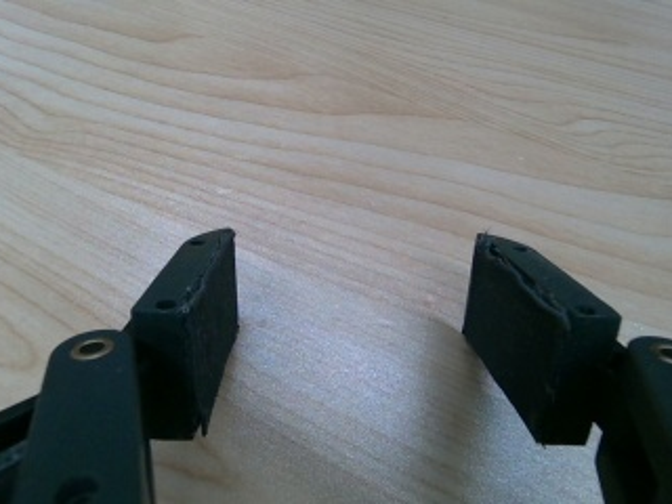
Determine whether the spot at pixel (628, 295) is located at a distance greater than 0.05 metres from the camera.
Yes
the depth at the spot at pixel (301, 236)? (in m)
0.124 metres
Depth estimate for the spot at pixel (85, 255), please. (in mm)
113 millimetres
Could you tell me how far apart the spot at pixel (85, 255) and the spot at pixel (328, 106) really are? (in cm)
9.3 centimetres
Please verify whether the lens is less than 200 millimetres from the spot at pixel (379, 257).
Yes
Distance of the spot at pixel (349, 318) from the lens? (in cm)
11.0 centimetres
